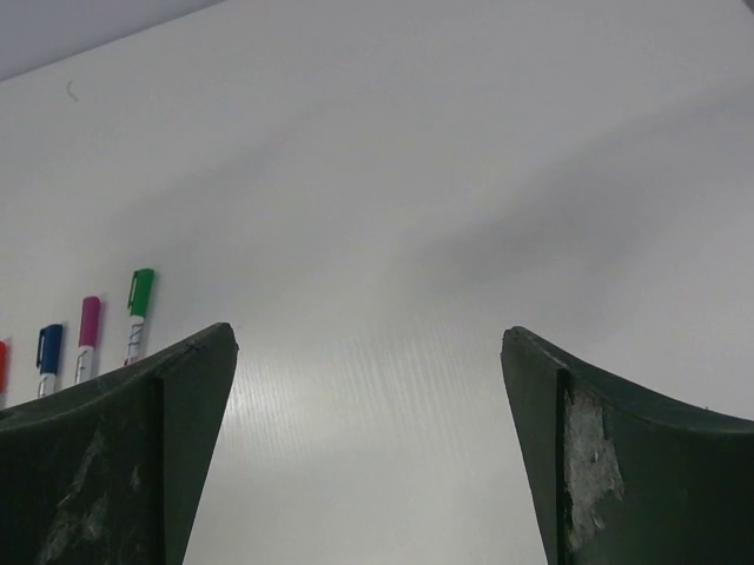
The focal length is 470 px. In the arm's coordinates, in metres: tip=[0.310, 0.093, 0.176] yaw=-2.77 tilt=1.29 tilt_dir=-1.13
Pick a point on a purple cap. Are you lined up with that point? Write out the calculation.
Purple cap: at (90, 311)
Going straight down, the gripper lands at: (437, 405)
Offset right in the picture ≈ -0.275 m
Offset up in the picture ≈ 0.076 m
Picture right, in the arm's axes = (cos(yaw), sin(yaw)) = (cos(-2.77), sin(-2.77)) = (-0.932, -0.363)
Picture up, in the arm's axes = (-sin(yaw), cos(yaw)) = (0.363, -0.932)
Move = offset right · picture right + offset up · picture up = -0.275 · (-0.932, -0.363) + 0.076 · (0.363, -0.932) = (0.284, 0.029) m
Target = tip + move = (0.310, 0.093) + (0.284, 0.029) = (0.594, 0.122) m
Distance to move = √(0.284² + 0.029²) = 0.285 m
Lined up (within 0.02 m)? 0.285 ≥ 0.02, so no
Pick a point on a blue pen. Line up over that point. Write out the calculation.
Blue pen: at (51, 336)
Going straight down, the gripper lands at: (437, 405)
Offset right in the picture ≈ -0.306 m
Offset up in the picture ≈ 0.057 m
Picture right, in the arm's axes = (cos(yaw), sin(yaw)) = (cos(-2.77), sin(-2.77)) = (-0.932, -0.363)
Picture up, in the arm's axes = (-sin(yaw), cos(yaw)) = (0.363, -0.932)
Move = offset right · picture right + offset up · picture up = -0.306 · (-0.932, -0.363) + 0.057 · (0.363, -0.932) = (0.306, 0.058) m
Target = tip + move = (0.310, 0.093) + (0.306, 0.058) = (0.616, 0.151) m
Distance to move = √(0.306² + 0.058²) = 0.311 m
Lined up before moving (within 0.02 m)? 0.311 ≥ 0.02, so no
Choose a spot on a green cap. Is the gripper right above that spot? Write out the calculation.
Green cap: at (143, 279)
Going straight down, the gripper lands at: (437, 405)
Offset right in the picture ≈ -0.234 m
Offset up in the picture ≈ 0.102 m
Picture right, in the arm's axes = (cos(yaw), sin(yaw)) = (cos(-2.77), sin(-2.77)) = (-0.932, -0.363)
Picture up, in the arm's axes = (-sin(yaw), cos(yaw)) = (0.363, -0.932)
Move = offset right · picture right + offset up · picture up = -0.234 · (-0.932, -0.363) + 0.102 · (0.363, -0.932) = (0.255, -0.010) m
Target = tip + move = (0.310, 0.093) + (0.255, -0.010) = (0.565, 0.083) m
Distance to move = √(0.255² + (-0.010)²) = 0.255 m
Lined up (within 0.02 m)? 0.255 ≥ 0.02, so no
